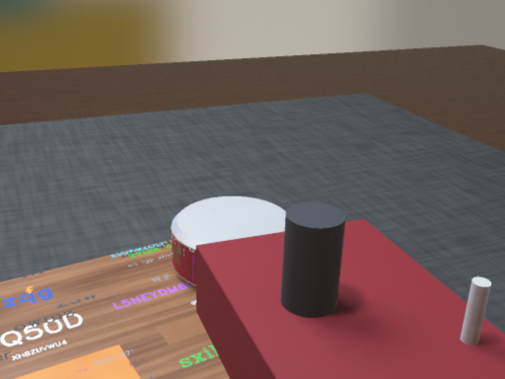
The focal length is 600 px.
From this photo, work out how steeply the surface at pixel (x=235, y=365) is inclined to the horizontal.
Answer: Roughly 90°.
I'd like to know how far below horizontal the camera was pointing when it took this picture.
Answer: Roughly 23°.
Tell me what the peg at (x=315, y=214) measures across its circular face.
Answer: Roughly 2.8 cm.
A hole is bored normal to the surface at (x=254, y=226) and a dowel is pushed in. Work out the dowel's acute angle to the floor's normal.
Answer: Roughly 0°.
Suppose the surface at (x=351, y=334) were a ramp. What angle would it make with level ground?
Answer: Roughly 0°.
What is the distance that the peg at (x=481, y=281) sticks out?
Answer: Roughly 3.1 cm.
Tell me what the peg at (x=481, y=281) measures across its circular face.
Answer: Roughly 0.8 cm.
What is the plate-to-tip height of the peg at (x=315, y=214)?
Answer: Roughly 4.8 cm.
